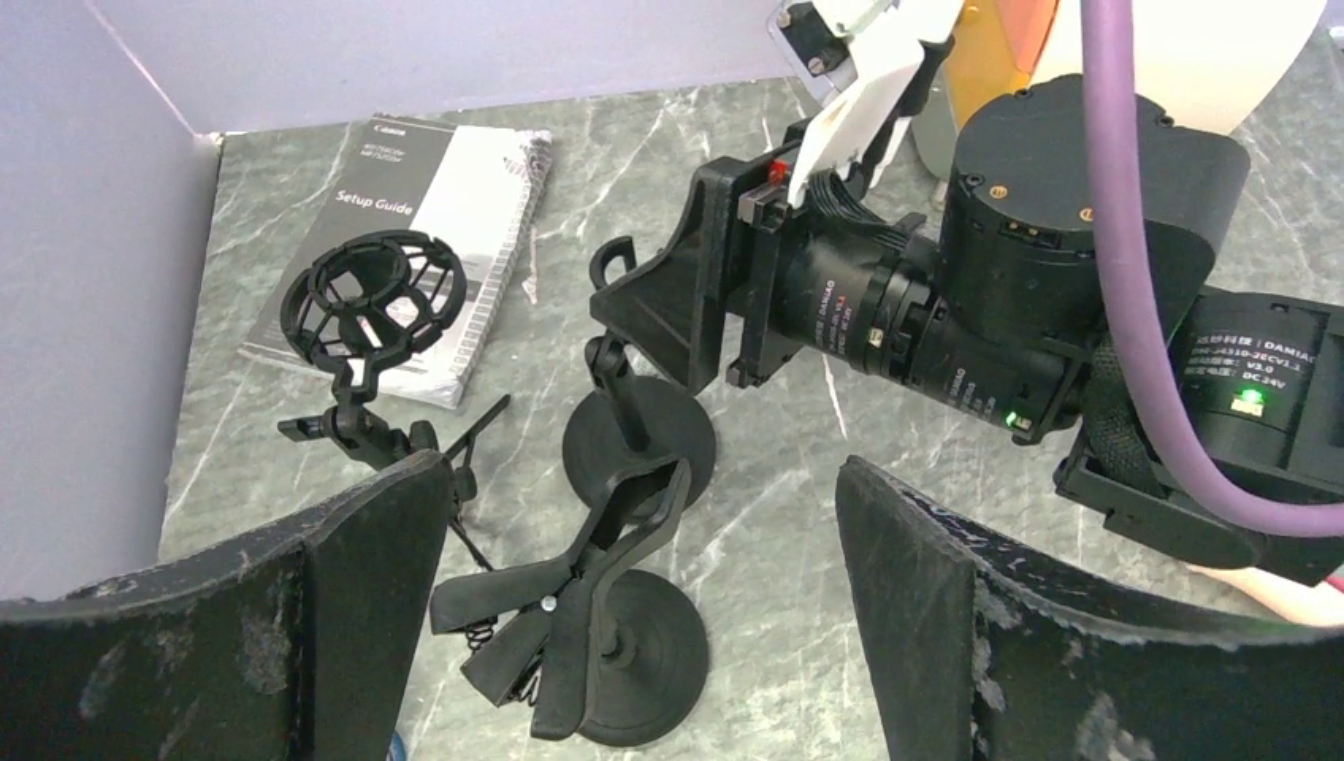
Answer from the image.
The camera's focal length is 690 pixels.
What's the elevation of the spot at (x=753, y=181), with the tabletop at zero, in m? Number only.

0.291

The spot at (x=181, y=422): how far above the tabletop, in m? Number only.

0.000

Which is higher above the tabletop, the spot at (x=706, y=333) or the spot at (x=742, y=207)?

spot at (x=742, y=207)

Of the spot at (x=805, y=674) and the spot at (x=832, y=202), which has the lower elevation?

spot at (x=805, y=674)

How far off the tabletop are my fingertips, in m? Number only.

0.346

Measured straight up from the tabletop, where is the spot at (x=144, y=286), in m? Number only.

0.028

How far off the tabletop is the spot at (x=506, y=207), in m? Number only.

0.020

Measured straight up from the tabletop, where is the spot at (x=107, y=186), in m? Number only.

0.078

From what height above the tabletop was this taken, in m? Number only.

0.490

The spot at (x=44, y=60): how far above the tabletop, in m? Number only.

0.144

